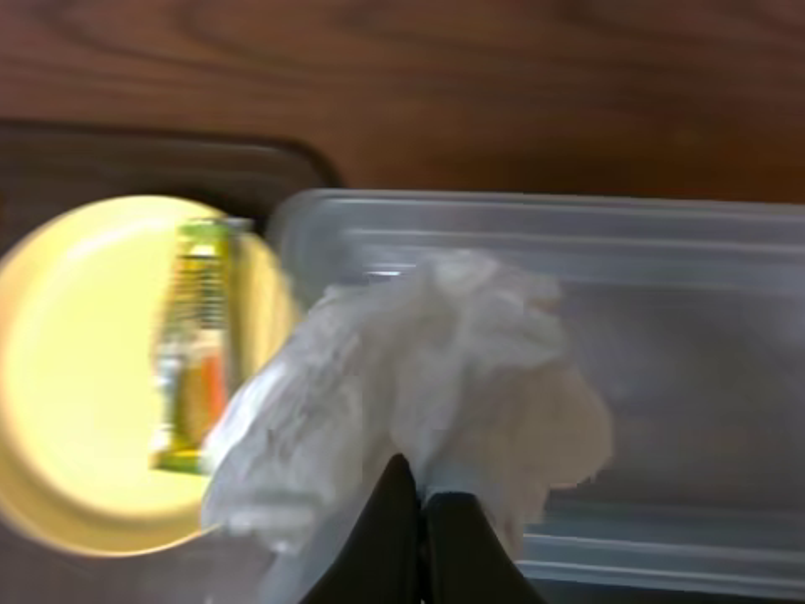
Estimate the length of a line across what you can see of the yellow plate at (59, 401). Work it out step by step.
Real size ~ 18.1 cm
Edge pixels: (75, 550), (88, 206)
Size in pixels = sqrt((88 - 75)**2 + (550 - 206)**2) = 344 px
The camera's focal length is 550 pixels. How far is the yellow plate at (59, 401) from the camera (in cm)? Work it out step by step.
Depth = focal length * real size / size in pixels = 550 * 18.1 / 344 = 28.9 cm
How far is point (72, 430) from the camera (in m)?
0.30
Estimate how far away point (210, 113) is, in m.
0.33
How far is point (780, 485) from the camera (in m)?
0.28
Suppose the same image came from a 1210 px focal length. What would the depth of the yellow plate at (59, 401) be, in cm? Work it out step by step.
Depth = focal length * real size / size in pixels = 1210 * 18.1 / 344 = 63.7 cm
